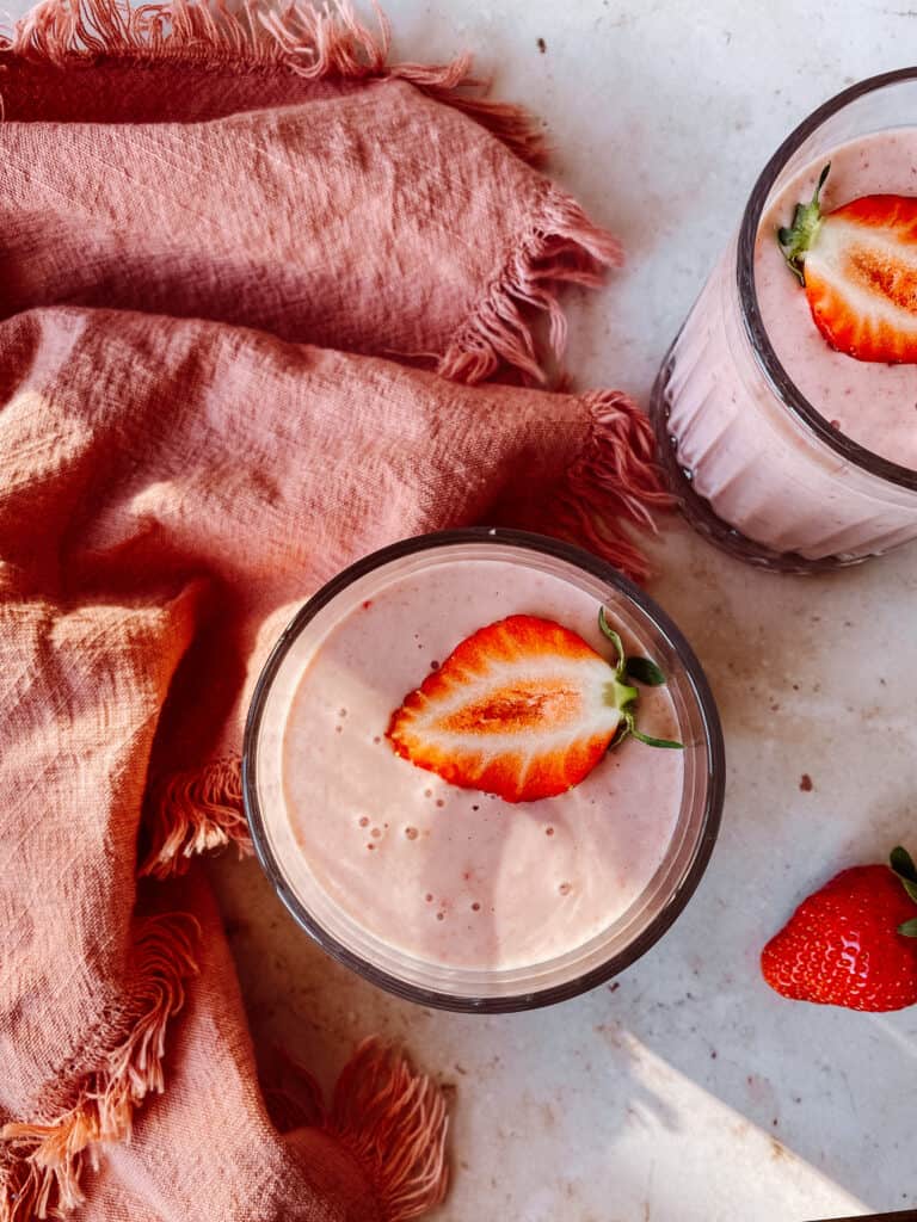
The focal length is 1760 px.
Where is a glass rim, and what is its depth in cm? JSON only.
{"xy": [675, 894], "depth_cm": 30.1}
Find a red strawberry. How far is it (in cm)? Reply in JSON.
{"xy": [521, 710], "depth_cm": 30.3}
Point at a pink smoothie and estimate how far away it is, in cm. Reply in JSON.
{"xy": [443, 827], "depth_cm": 30.4}
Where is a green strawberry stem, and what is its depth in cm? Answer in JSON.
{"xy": [628, 692], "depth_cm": 30.0}
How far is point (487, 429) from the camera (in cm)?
32.3
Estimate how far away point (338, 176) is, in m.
0.326
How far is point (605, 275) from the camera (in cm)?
34.5
